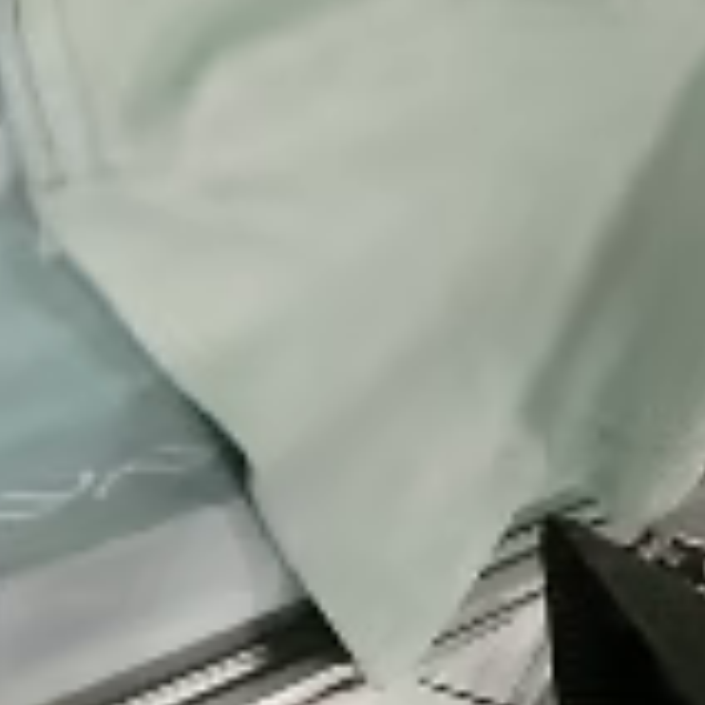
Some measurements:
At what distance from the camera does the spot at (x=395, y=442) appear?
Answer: The depth is 0.352 meters.
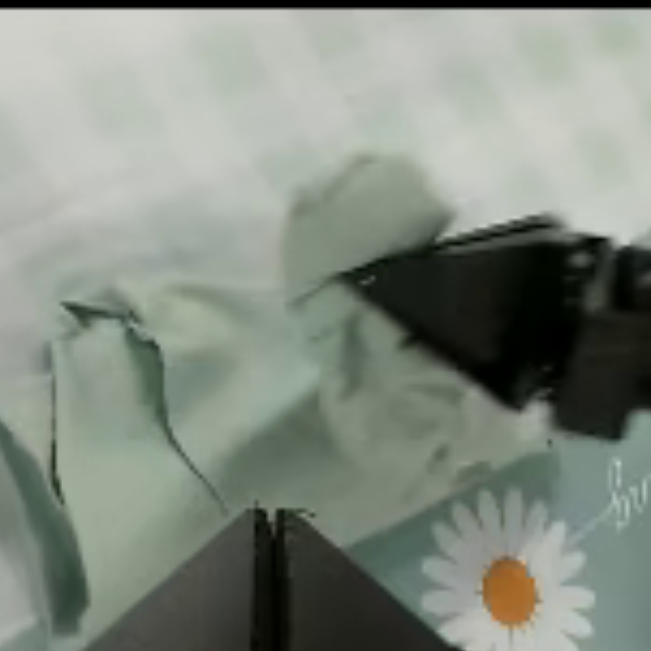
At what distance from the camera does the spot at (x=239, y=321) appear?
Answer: The depth is 0.543 meters.
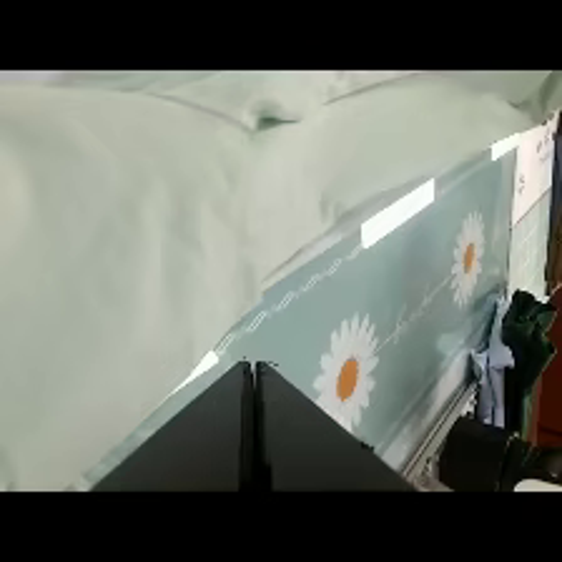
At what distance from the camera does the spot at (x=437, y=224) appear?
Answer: The depth is 0.658 meters.
